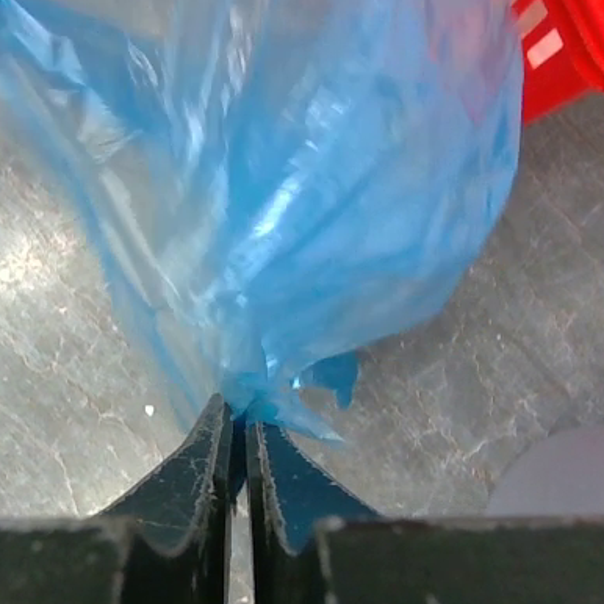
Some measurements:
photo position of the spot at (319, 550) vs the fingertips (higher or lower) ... Lower.
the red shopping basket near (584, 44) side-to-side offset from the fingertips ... Right by 13.4 cm.
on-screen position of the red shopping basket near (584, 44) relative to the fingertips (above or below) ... Above.
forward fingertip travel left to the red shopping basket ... 15.2 cm.
